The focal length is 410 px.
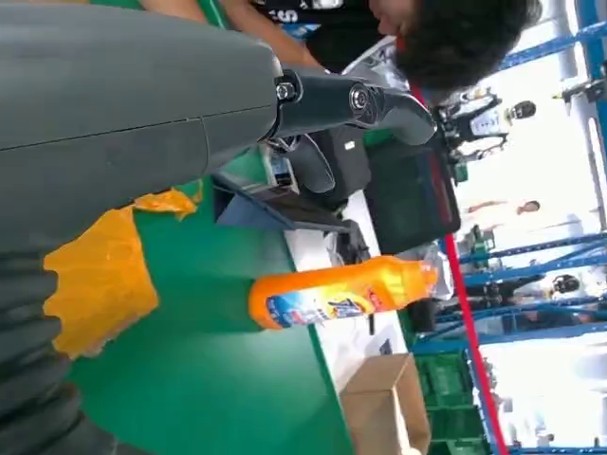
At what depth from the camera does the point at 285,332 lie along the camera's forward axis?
66.0 centimetres

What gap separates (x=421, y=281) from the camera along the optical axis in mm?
498

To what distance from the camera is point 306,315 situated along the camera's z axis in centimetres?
57.1

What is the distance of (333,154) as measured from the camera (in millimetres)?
787

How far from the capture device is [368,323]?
3.194ft
